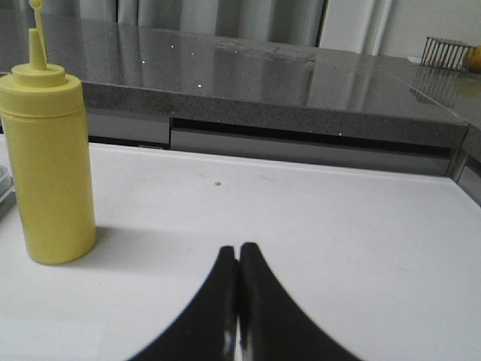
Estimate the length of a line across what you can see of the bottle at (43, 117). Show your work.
True span ≈ 20.0 cm
Endpoints: (29, 29), (66, 261)
Apparent span = √((66 − 29)² + (261 − 29)²) = 235 px
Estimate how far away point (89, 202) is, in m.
0.348
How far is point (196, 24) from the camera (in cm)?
110.1
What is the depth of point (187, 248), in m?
0.386
